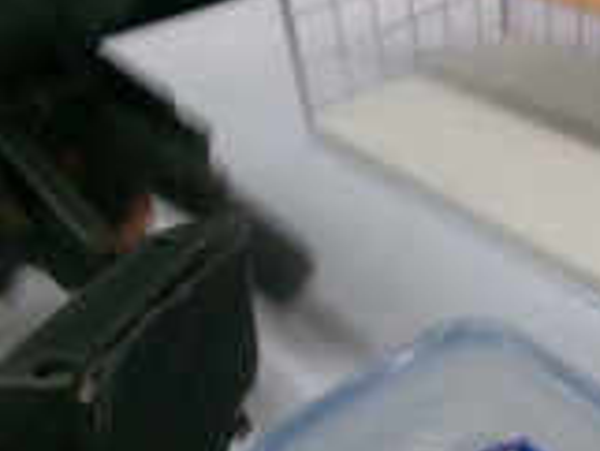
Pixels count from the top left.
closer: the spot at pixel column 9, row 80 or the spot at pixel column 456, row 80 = spot at pixel column 9, row 80
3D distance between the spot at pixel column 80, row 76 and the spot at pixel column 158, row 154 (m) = 0.034
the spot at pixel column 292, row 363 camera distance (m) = 0.314
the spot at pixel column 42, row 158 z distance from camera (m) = 0.244
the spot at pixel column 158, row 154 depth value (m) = 0.279
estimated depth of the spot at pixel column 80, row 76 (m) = 0.281
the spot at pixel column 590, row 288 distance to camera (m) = 0.307
